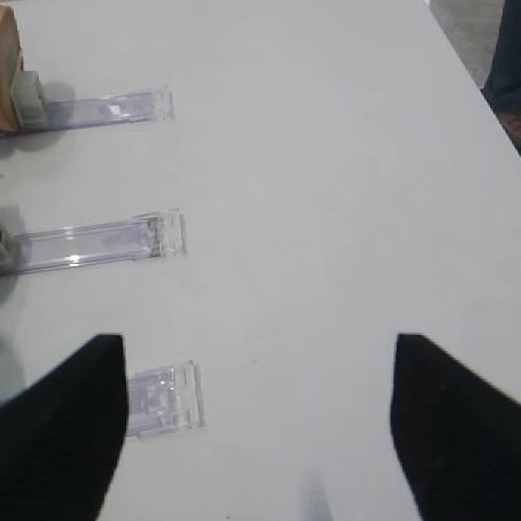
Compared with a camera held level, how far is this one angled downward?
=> 55°
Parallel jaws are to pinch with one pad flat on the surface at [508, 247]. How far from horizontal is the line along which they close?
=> 90°
